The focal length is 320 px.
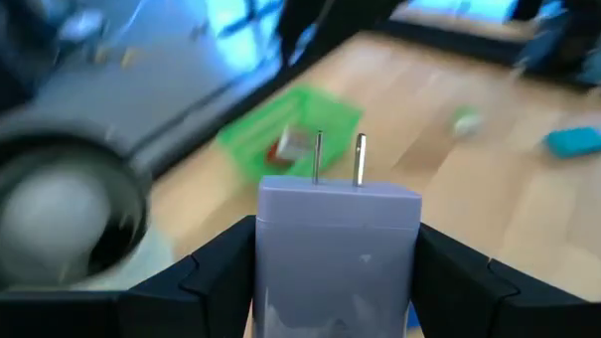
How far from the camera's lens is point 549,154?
1.339ft

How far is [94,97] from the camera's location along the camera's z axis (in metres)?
2.274

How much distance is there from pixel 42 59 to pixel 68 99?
776 millimetres

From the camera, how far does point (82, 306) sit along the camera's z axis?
34 mm

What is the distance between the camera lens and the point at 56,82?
8.141 ft

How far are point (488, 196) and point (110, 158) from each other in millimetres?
383

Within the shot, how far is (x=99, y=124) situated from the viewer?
6.706ft

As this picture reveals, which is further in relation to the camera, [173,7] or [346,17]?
[173,7]

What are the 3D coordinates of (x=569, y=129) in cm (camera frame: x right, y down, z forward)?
(34.7, -5.1, 41.4)

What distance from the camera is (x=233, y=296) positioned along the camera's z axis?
0.251 ft

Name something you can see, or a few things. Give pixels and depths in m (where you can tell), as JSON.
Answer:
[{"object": "lavender plug block", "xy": [337, 252], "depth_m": 0.084}, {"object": "prongs", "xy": [359, 156]}]

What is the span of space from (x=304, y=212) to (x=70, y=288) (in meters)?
0.186

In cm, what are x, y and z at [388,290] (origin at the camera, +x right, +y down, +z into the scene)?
(2.4, 3.3, 8.6)

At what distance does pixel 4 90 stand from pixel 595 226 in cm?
303.2

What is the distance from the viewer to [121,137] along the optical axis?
1.932m

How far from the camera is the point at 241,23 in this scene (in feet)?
9.733

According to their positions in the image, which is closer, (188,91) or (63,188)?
(63,188)

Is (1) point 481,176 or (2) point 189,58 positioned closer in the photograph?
(1) point 481,176
